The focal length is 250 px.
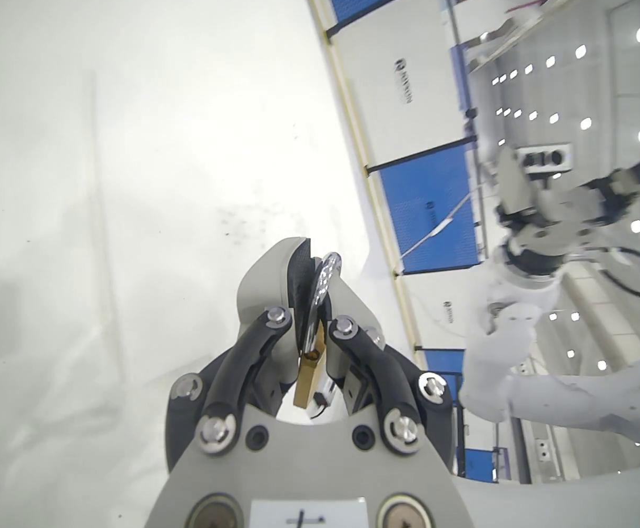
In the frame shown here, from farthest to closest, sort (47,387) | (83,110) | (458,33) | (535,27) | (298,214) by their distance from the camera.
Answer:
(535,27)
(458,33)
(298,214)
(83,110)
(47,387)

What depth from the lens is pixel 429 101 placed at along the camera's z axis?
2.416 m

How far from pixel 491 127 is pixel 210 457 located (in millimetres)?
5686

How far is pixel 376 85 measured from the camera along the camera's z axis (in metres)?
2.537

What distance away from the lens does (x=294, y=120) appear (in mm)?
359

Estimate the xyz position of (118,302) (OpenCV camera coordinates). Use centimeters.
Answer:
(-12.6, 2.4, 15.1)

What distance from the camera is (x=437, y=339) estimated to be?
3.946 meters

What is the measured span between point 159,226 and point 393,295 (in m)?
3.791

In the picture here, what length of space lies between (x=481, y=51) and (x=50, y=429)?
5.633 metres

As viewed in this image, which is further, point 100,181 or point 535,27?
point 535,27

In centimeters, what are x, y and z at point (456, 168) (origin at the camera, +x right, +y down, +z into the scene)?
(144.3, -100.5, 263.9)

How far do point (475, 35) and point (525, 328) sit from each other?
17.202ft

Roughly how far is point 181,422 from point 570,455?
16.211 feet

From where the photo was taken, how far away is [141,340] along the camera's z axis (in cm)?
16.0

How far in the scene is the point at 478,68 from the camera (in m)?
3.912

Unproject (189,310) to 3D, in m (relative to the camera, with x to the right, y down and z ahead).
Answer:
(-0.101, 0.036, 0.191)

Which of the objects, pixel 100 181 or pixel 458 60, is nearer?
pixel 100 181

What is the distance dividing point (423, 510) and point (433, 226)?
3.299 metres

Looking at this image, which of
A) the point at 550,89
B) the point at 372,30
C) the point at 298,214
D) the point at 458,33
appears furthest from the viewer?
the point at 550,89

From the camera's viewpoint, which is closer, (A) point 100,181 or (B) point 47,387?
(B) point 47,387

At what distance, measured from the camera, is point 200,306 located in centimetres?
20.0

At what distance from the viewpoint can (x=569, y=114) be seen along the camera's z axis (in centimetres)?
372.4

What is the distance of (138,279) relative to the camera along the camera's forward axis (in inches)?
6.37
